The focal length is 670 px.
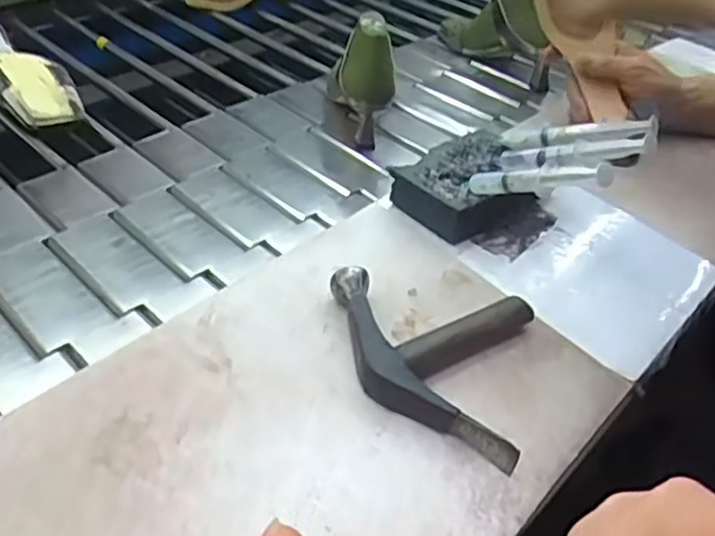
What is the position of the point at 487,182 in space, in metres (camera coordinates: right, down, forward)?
(0.100, -0.066, 0.518)

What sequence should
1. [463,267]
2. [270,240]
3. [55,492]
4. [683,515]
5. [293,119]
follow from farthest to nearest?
[293,119] → [270,240] → [463,267] → [55,492] → [683,515]

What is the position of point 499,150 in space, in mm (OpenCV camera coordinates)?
(125, -103, 591)

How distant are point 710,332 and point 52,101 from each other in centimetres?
73.4

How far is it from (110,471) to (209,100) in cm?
55.3

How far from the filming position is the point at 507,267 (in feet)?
1.759

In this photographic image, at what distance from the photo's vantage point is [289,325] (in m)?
0.458

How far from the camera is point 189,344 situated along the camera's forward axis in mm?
440

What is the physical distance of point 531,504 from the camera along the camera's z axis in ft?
1.241

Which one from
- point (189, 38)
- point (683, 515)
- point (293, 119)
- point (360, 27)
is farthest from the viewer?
point (189, 38)

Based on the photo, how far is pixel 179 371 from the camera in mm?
422

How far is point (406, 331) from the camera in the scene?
46.8 cm

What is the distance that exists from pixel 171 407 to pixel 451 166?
12.04 inches

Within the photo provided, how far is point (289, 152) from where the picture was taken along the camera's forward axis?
0.737 meters

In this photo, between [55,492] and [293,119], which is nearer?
[55,492]

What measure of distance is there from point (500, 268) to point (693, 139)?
1.107 ft

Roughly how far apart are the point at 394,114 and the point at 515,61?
22.1 cm

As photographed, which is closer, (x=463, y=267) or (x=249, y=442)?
(x=249, y=442)

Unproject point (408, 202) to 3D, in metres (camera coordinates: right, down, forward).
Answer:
(0.042, -0.054, 0.558)

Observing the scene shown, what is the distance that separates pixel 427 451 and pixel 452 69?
684 millimetres

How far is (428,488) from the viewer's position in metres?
0.376

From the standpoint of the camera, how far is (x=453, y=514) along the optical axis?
366 millimetres

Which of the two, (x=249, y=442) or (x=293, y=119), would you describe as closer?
(x=249, y=442)
